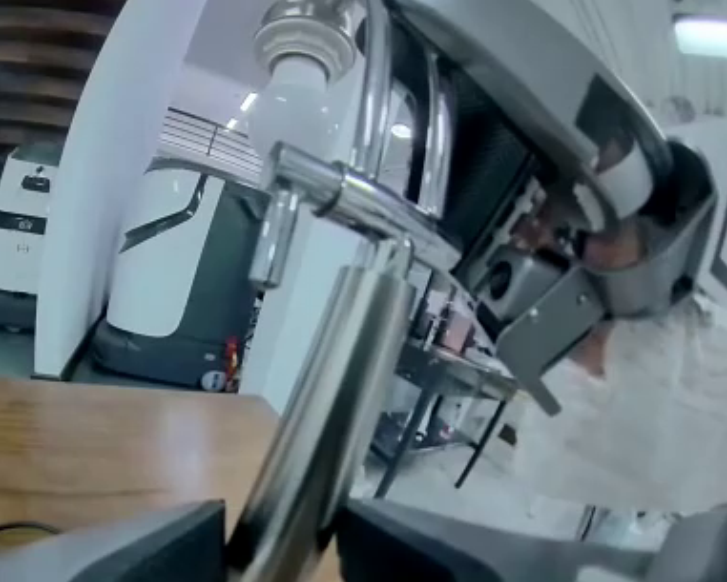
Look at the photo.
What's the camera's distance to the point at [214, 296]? 1123 mm
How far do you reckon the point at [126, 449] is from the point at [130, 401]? 107 mm
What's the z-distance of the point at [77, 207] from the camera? 639 mm
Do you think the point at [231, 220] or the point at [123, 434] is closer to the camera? the point at [123, 434]
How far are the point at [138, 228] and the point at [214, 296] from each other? 441 mm
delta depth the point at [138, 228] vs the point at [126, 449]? 767 mm
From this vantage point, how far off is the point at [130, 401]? 276 mm
